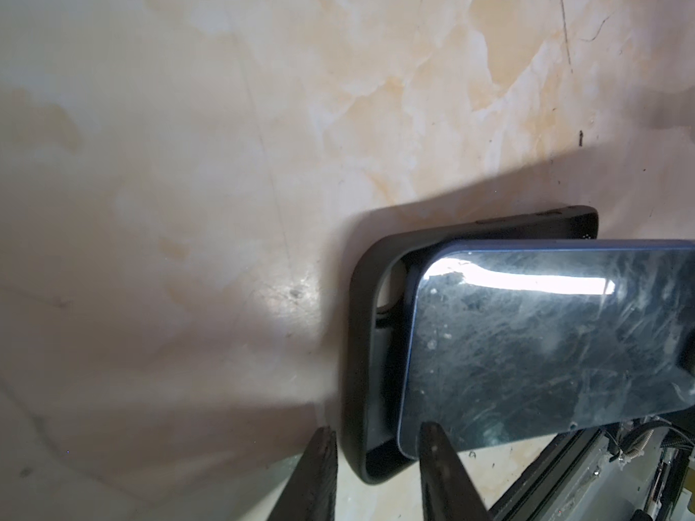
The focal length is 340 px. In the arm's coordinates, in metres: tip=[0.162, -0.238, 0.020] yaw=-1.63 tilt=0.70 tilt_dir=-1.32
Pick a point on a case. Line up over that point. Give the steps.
Case: pixel (366, 365)
Going straight down, the gripper lands at: (362, 441)
Gap right in the image ≈ 0.002 m
Gap up in the image ≈ 0.022 m
Image right, in the arm's axes = (cos(yaw), sin(yaw)) = (cos(-1.63), sin(-1.63)) = (-0.059, -0.998)
Image up, in the arm's axes = (-sin(yaw), cos(yaw)) = (0.998, -0.059)
Move = gap right × image right + gap up × image up = 0.002 × (-0.059, -0.998) + 0.022 × (0.998, -0.059) = (0.022, -0.003) m
Goal = tip + move = (0.162, -0.238) + (0.022, -0.003) = (0.184, -0.241) m
Distance to move = √(0.022² + (-0.003)²) = 0.022 m
Lined up before the move (within 0.02 m)? 0.022 ≥ 0.02, so no
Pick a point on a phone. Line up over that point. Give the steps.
Phone: pixel (555, 348)
Going straight down, the gripper lands at: (362, 441)
Gap right in the image ≈ 0.063 m
Gap up in the image ≈ 0.016 m
Image right, in the arm's axes = (cos(yaw), sin(yaw)) = (cos(-1.63), sin(-1.63)) = (-0.059, -0.998)
Image up, in the arm's axes = (-sin(yaw), cos(yaw)) = (0.998, -0.059)
Move = gap right × image right + gap up × image up = 0.063 × (-0.059, -0.998) + 0.016 × (0.998, -0.059) = (0.012, -0.064) m
Goal = tip + move = (0.162, -0.238) + (0.012, -0.064) = (0.174, -0.302) m
Distance to move = √(0.012² + (-0.064)²) = 0.065 m
Lined up before the move (within 0.02 m)? 0.065 ≥ 0.02, so no
